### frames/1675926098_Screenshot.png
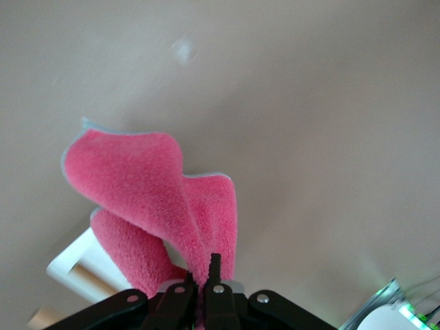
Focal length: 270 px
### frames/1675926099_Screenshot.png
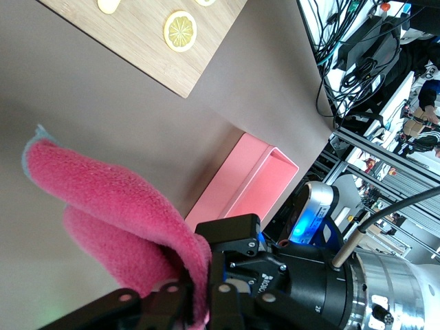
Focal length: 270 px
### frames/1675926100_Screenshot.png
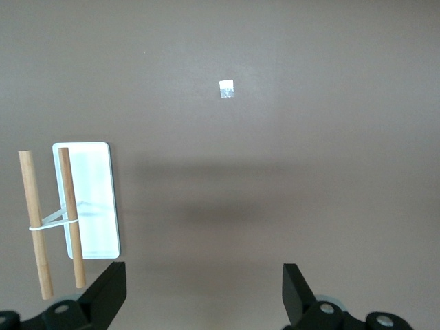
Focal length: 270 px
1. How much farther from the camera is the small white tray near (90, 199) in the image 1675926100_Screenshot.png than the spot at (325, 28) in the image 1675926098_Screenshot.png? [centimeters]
11.2 centimeters
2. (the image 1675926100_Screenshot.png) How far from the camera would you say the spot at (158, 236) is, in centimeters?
54.4 centimeters
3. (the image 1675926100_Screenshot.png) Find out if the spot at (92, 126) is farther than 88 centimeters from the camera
no
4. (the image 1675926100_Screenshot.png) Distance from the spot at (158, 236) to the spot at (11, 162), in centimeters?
32.1 centimeters
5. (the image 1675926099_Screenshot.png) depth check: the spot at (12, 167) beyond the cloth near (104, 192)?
yes
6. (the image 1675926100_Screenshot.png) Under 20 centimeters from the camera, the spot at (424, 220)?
no
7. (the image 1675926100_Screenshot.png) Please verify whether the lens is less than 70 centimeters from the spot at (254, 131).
yes
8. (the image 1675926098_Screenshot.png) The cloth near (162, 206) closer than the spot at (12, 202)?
yes
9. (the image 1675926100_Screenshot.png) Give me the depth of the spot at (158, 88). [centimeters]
49.0 centimeters
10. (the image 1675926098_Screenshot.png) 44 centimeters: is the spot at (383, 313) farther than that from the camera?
yes
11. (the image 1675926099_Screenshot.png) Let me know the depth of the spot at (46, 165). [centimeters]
14.3 centimeters
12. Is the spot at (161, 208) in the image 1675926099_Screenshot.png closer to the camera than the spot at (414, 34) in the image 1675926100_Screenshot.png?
yes
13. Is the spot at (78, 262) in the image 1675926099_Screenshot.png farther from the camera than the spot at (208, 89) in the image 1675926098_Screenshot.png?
yes
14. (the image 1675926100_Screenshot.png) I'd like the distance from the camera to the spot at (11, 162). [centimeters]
51.7 centimeters
